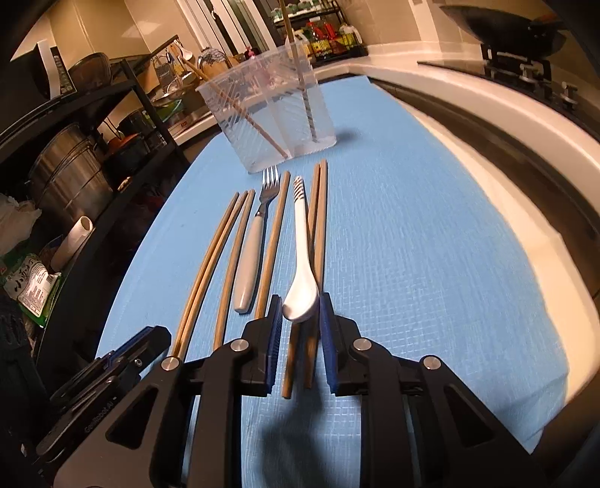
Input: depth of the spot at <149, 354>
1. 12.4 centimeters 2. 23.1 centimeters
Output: 1
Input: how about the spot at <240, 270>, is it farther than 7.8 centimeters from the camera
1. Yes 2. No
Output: 1
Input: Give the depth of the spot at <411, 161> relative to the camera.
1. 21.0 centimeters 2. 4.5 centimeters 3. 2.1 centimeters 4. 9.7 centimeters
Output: 1
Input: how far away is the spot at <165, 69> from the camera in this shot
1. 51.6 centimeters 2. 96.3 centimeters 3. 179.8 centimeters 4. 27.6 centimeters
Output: 2
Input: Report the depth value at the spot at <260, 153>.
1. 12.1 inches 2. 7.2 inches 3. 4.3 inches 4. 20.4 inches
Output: 1
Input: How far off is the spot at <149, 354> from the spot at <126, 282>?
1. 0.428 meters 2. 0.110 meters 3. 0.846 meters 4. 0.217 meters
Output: 4
